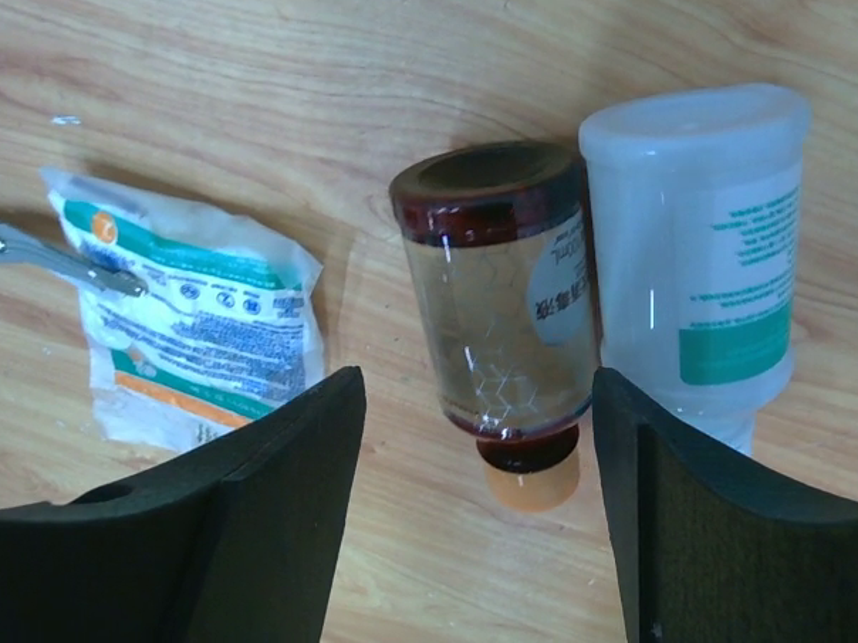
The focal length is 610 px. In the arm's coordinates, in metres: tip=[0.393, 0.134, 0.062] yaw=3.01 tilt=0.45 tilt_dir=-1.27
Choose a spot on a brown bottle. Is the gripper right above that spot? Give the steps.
Brown bottle: at (502, 295)
Spot straight below the gripper: (477, 379)
Offset right in the picture ≈ 0.008 m
Offset up in the picture ≈ 0.025 m
Picture right, in the arm's axes = (cos(yaw), sin(yaw)) = (cos(3.01), sin(3.01)) = (-0.991, 0.131)
Picture up, in the arm's axes = (-sin(yaw), cos(yaw)) = (-0.131, -0.991)
Move = offset right * picture right + offset up * picture up = 0.008 * (-0.991, 0.131) + 0.025 * (-0.131, -0.991) = (-0.011, -0.024) m
New position = tip + move = (0.393, 0.134) + (-0.011, -0.024) = (0.382, 0.110) m
Distance to move = sqrt((-0.011)^2 + (-0.024)^2) = 0.026 m
Lined up (within 0.02 m)? 0.026 >= 0.02, so no
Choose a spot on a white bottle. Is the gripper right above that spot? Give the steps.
White bottle: at (701, 260)
Spot straight below the gripper: (477, 379)
Offset right in the picture ≈ 0.047 m
Offset up in the picture ≈ 0.038 m
Picture right, in the arm's axes = (cos(yaw), sin(yaw)) = (cos(3.01), sin(3.01)) = (-0.991, 0.131)
Picture up, in the arm's axes = (-sin(yaw), cos(yaw)) = (-0.131, -0.991)
Move = offset right * picture right + offset up * picture up = 0.047 * (-0.991, 0.131) + 0.038 * (-0.131, -0.991) = (-0.052, -0.032) m
New position = tip + move = (0.393, 0.134) + (-0.052, -0.032) = (0.341, 0.102) m
Distance to move = sqrt((-0.052)^2 + (-0.032)^2) = 0.061 m
Lined up (within 0.02 m)? 0.061 >= 0.02, so no
